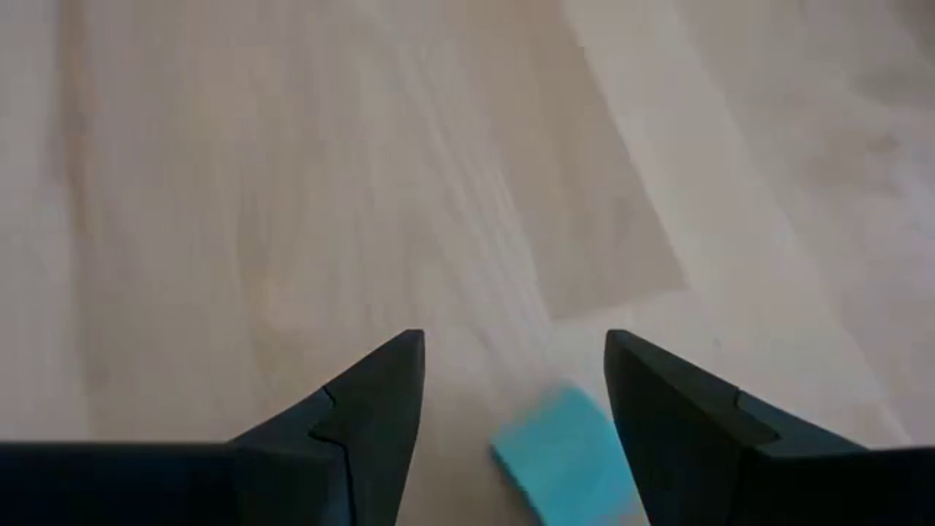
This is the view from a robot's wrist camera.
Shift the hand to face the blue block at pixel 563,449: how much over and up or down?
1.5 cm to the right, 3.5 cm down
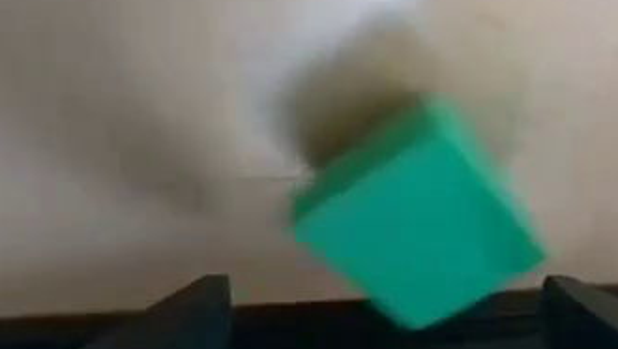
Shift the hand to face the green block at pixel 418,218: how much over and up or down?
0.4 cm to the right, 1.6 cm up
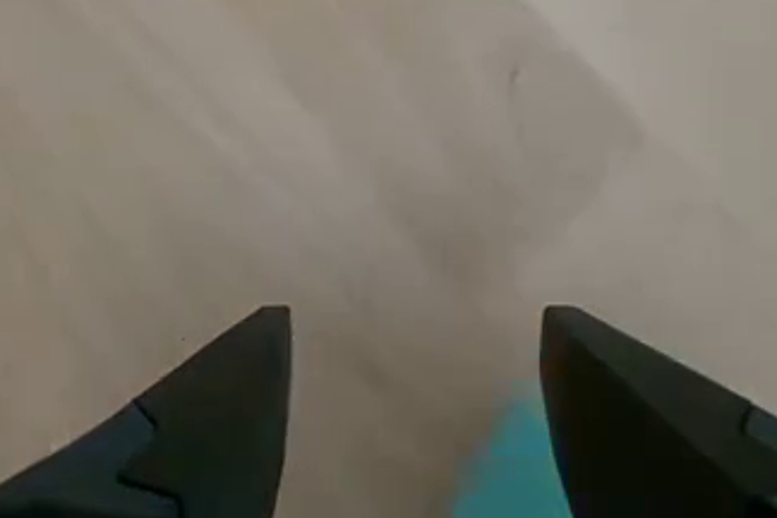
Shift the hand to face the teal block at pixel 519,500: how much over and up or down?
2.3 cm to the right, 4.8 cm down
